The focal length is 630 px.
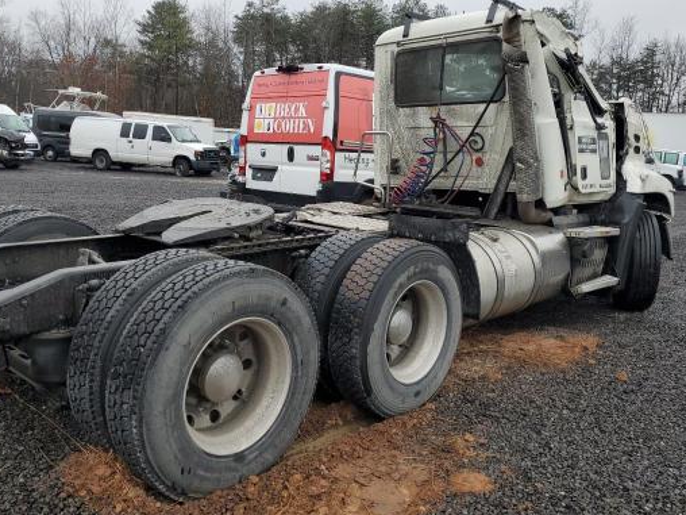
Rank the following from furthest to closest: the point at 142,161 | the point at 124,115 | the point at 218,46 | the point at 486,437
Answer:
the point at 218,46 > the point at 124,115 > the point at 142,161 > the point at 486,437

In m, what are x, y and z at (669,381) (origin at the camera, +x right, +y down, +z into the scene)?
(2.22, 0.84, 4.38)

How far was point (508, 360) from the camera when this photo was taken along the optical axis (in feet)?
15.4

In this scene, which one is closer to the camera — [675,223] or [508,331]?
[508,331]

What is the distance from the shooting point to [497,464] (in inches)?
122

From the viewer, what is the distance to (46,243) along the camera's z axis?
11.9 ft

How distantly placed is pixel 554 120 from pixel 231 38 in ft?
161

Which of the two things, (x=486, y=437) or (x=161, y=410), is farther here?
(x=486, y=437)

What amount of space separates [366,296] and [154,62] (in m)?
52.4

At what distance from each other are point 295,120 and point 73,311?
5891 millimetres

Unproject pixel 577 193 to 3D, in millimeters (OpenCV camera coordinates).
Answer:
(2092, -569, 5660)

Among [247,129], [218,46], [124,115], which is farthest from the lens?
[218,46]

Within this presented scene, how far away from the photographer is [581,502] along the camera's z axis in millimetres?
2798

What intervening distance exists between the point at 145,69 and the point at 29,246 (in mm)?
51920

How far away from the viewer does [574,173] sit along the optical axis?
18.0 ft

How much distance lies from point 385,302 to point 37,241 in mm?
2119

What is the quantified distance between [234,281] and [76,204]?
11.4 m

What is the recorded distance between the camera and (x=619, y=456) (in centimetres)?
325

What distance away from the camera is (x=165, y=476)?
7.93ft

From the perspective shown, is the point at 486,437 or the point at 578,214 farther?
the point at 578,214

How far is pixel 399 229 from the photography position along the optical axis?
177 inches

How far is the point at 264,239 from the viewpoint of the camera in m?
3.91

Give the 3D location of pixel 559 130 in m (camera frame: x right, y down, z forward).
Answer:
(1.82, -1.07, 5.30)
